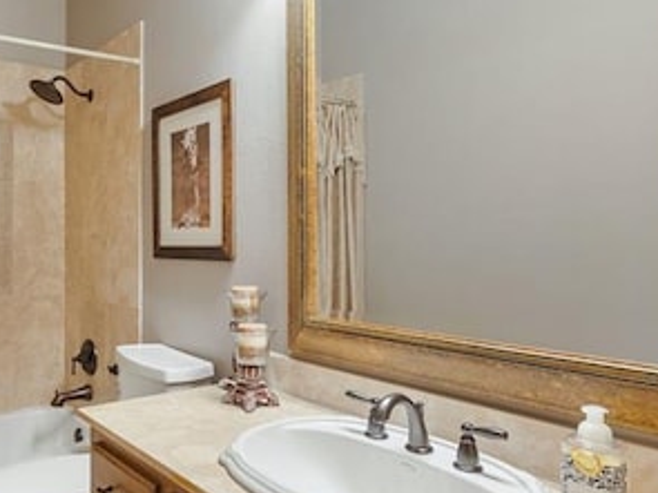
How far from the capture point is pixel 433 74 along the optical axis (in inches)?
50.8

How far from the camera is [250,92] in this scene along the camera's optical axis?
1.65 metres

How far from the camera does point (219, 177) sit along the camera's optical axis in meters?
1.72

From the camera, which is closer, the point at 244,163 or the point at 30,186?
the point at 244,163

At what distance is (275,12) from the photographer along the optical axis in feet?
5.16

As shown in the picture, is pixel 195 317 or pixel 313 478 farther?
pixel 195 317

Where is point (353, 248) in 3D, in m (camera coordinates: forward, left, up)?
(1.42, -0.04, 0.00)

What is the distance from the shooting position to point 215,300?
5.76 ft

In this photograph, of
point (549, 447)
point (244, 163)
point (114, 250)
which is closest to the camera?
point (549, 447)

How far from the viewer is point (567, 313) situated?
1.10 meters

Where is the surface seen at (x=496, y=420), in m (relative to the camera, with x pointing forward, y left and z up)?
(1.16, -0.29, -0.32)

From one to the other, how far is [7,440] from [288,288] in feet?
5.63

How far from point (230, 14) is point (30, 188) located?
4.73ft

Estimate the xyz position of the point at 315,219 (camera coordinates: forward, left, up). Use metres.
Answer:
(1.48, 0.05, 0.07)

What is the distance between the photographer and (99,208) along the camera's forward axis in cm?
233

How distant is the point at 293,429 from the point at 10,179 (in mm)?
1989

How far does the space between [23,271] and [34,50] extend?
1099mm

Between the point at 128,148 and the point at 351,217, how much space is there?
1171 millimetres

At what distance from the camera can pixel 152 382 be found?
1699mm

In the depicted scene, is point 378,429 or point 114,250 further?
point 114,250

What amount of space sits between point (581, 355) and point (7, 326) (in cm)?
232

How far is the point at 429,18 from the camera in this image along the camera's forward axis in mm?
1294

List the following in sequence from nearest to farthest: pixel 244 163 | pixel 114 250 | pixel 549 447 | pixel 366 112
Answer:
1. pixel 549 447
2. pixel 366 112
3. pixel 244 163
4. pixel 114 250
